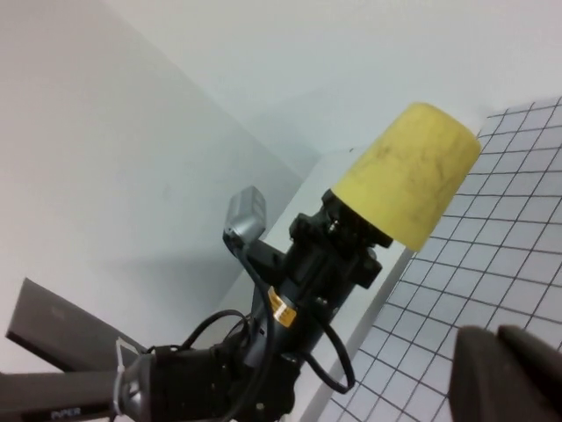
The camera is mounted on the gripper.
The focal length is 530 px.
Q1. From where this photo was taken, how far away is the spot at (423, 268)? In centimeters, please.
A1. About 73.3 centimeters from the camera.

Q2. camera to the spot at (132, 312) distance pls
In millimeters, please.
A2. I'd say 1262 millimeters.

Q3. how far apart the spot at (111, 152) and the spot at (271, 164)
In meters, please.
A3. Around 0.429 meters.

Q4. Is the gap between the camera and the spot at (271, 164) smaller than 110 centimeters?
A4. no

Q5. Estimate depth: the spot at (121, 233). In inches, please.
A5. Close to 48.6 inches.

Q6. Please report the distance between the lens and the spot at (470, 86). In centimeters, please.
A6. About 83.2 centimeters from the camera.

